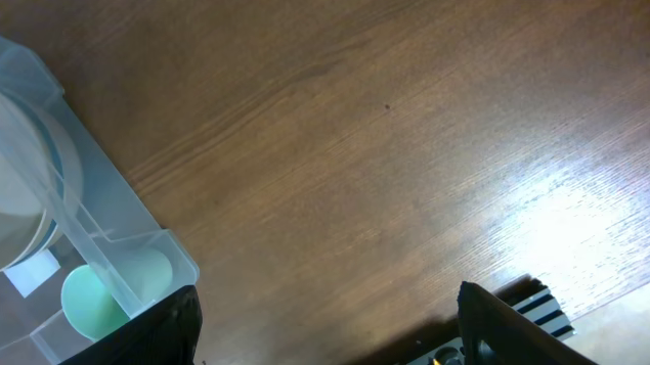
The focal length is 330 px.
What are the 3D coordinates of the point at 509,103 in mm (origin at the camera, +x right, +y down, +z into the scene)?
(194, -83, 350)

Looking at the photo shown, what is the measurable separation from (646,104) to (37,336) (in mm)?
762

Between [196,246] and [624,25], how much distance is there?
20.30 inches

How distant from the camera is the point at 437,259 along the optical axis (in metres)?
0.372

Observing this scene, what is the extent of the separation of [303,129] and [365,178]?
8.8 centimetres

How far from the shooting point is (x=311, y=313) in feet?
1.284

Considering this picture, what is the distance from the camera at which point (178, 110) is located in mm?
382

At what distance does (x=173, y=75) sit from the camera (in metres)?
0.379

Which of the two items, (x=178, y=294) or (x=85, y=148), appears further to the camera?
(x=85, y=148)

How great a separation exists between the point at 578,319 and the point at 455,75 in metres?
0.300

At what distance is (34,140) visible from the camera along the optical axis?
0.320 meters

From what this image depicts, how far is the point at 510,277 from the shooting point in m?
0.366

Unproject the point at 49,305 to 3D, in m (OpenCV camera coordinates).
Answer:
(-0.355, 0.159, 0.421)

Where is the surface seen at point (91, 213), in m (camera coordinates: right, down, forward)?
(-0.287, 0.038, 0.402)

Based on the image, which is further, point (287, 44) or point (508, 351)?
point (287, 44)

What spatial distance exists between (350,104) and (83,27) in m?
0.328

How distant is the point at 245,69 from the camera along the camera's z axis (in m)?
0.371

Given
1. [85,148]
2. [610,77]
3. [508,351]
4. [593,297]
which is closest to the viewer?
[508,351]

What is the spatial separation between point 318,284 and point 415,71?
0.859 ft

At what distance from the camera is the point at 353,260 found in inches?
14.97

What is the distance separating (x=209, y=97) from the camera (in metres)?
0.377

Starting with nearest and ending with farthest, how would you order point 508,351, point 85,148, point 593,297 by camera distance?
1. point 508,351
2. point 593,297
3. point 85,148

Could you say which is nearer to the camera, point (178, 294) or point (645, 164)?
point (178, 294)
